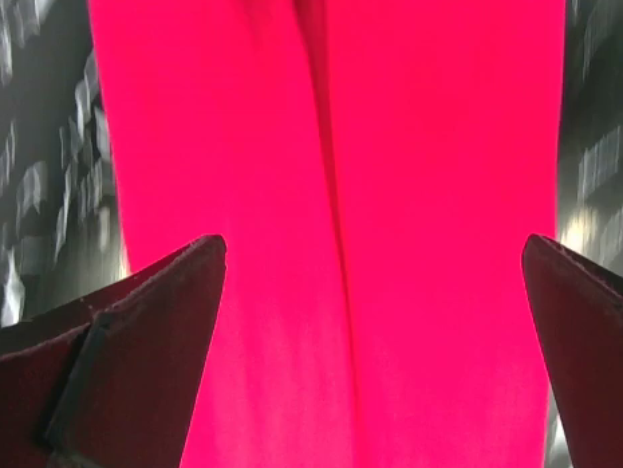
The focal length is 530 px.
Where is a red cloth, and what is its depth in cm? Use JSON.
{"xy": [328, 27], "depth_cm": 23.9}
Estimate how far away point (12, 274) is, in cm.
26.7
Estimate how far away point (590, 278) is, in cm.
10.9
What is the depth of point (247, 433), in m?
0.286
